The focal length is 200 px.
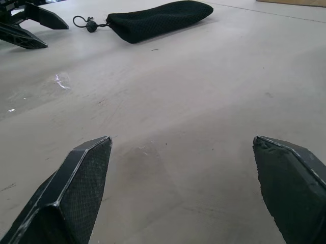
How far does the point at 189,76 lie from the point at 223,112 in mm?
61

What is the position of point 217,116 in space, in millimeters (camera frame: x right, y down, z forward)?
(41, -4, 144)

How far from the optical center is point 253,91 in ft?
0.529

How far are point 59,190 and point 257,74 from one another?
17.9cm

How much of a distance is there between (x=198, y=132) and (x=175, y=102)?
0.130ft

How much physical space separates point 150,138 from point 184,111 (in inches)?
1.43

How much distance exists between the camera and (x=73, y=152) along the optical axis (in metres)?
0.072

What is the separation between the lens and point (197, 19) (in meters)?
0.293

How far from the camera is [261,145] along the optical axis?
3.62 inches

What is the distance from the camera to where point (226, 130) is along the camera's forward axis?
13.2 centimetres

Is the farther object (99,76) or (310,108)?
(99,76)

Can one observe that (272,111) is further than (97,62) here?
No

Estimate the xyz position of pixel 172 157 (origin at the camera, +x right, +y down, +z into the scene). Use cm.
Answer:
(0.7, 2.1, 12.0)

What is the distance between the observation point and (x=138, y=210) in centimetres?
9.8

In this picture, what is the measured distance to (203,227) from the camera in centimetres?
8.9

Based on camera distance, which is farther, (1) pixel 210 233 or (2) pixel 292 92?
(2) pixel 292 92

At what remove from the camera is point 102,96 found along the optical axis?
18.2 centimetres

